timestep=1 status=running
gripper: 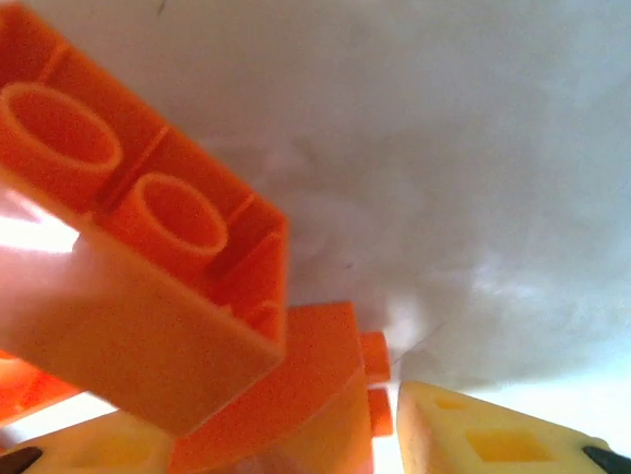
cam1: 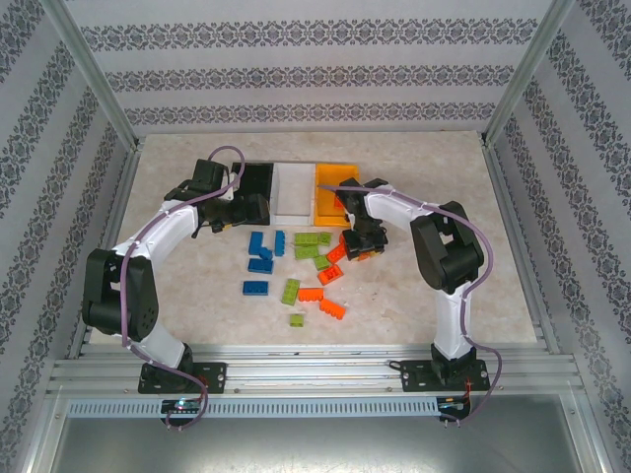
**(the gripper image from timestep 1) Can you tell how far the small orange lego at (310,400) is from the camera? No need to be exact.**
62mm

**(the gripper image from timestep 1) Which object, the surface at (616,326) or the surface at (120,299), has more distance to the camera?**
the surface at (616,326)

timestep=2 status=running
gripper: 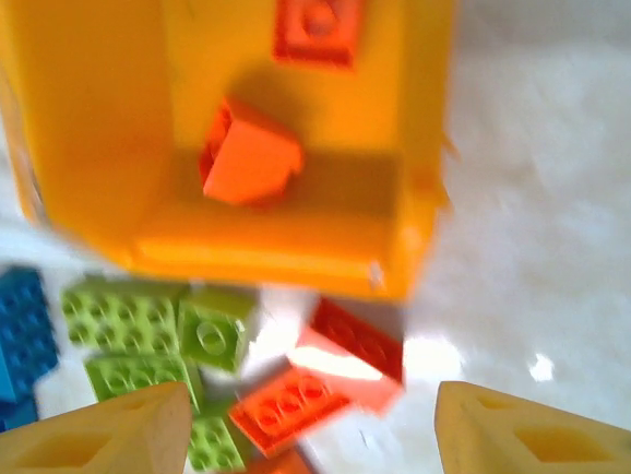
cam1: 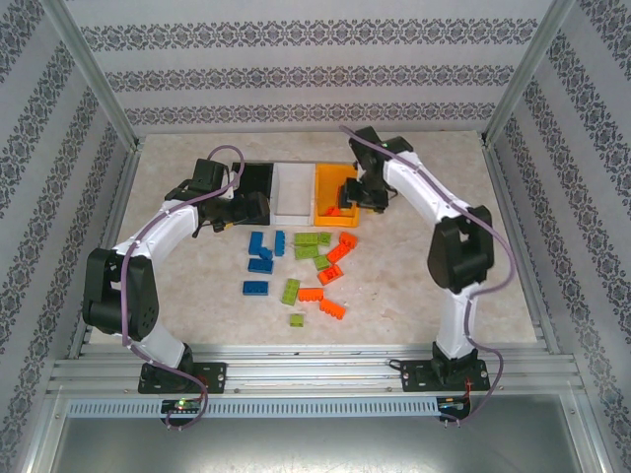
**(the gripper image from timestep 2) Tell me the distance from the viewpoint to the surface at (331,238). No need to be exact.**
157mm

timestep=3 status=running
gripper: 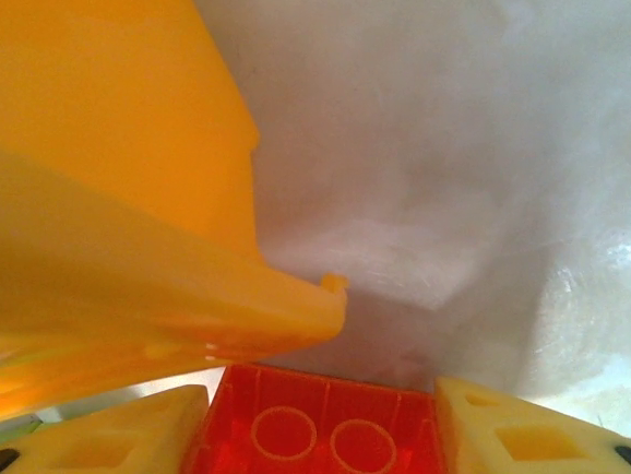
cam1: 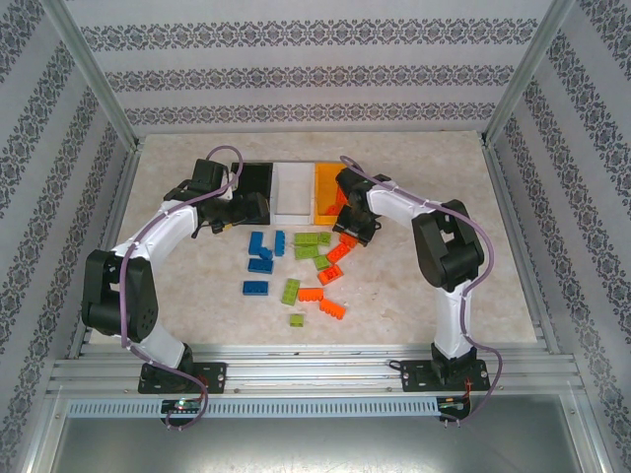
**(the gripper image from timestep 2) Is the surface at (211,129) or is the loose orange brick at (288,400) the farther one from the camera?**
the loose orange brick at (288,400)

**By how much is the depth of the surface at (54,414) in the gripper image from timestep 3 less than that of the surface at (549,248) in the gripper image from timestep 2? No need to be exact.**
57mm

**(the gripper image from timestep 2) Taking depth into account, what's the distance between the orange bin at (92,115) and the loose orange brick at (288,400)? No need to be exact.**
156mm

